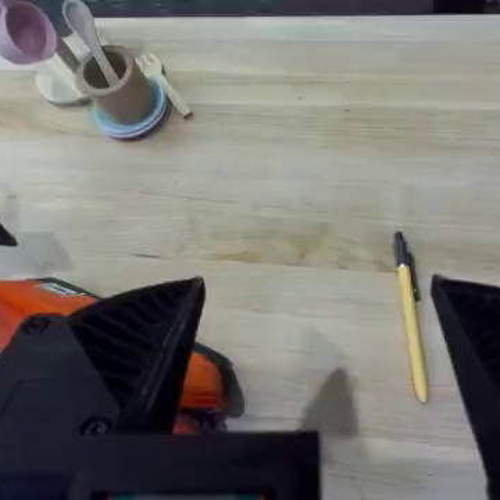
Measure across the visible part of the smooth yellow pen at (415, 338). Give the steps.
Real size ≈ 14.6 cm
Opposite edges: (400, 232), (424, 402)
Size in pixels = √((424 − 400)² + (402 − 232)²) = 172 px
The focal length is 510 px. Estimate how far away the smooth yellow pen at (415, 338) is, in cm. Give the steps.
Distance from the camera = focal length × real size / size in pixels = 510 × 14.6 / 172 = 43.3 cm
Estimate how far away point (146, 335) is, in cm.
14.8
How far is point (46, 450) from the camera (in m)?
0.10
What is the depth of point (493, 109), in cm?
50.6
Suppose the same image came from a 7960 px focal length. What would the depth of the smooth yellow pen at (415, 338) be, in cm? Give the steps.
Distance from the camera = focal length × real size / size in pixels = 7960 × 14.6 / 172 = 675.7 cm
